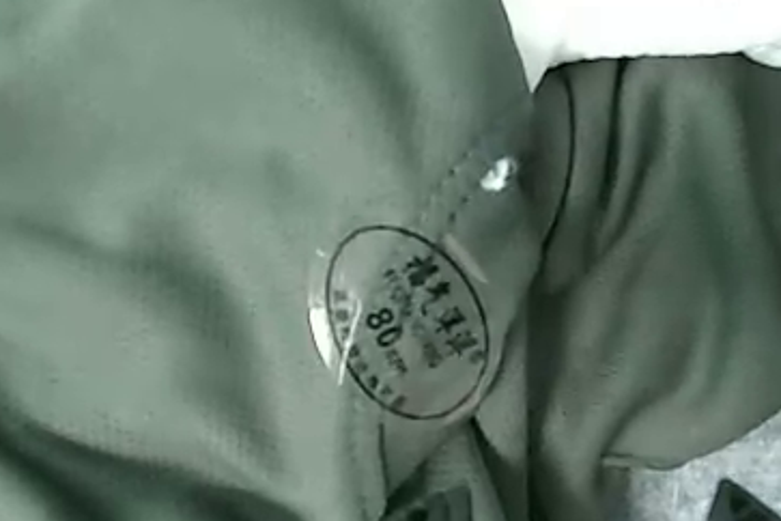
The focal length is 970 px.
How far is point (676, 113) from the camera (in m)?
0.17
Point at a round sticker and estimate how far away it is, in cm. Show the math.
Position in the image: (405, 313)
Opposite edges: (383, 226), (431, 418)
Size in the image = sqrt((431 - 383)^2 + (418 - 226)^2) = 198 px
Real size ≈ 3.1 cm
Depth = focal length * real size / size in the image = 970 * 3.1 / 198 = 15.2 cm
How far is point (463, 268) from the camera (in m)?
0.14
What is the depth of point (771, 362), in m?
0.17
